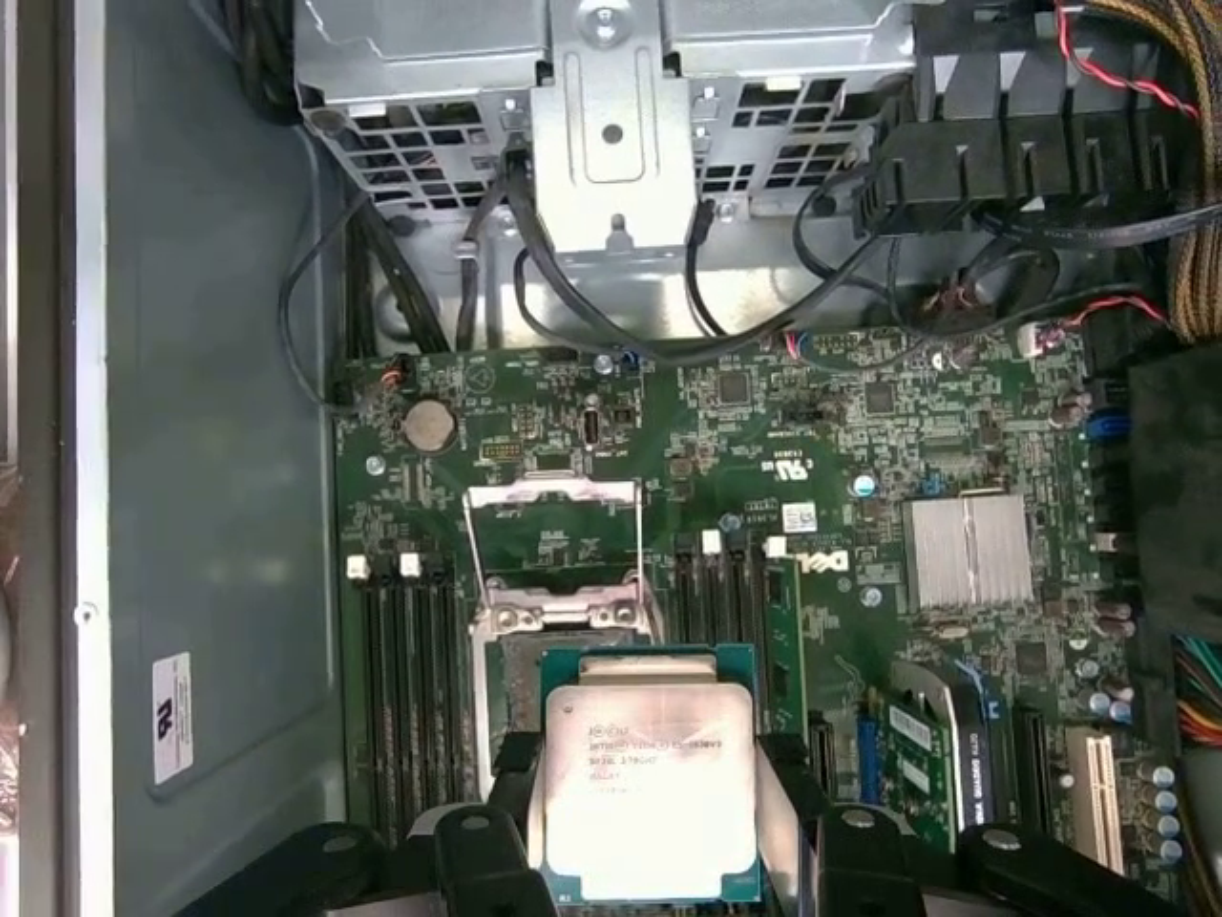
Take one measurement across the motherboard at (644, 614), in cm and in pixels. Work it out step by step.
Actual span ≈ 30.6 cm
Edges: (340, 614), (1131, 614)
Apparent span = 1131 - 340 = 791 px
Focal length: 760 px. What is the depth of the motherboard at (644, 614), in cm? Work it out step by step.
Depth = focal length * actual span / apparent span = 760 * 30.6 / 791 = 29.4 cm
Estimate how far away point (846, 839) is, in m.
0.105
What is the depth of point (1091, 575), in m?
0.296
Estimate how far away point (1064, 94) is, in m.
0.233
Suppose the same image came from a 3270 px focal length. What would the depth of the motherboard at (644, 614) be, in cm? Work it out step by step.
Depth = focal length * actual span / apparent span = 3270 * 30.6 / 791 = 126.5 cm
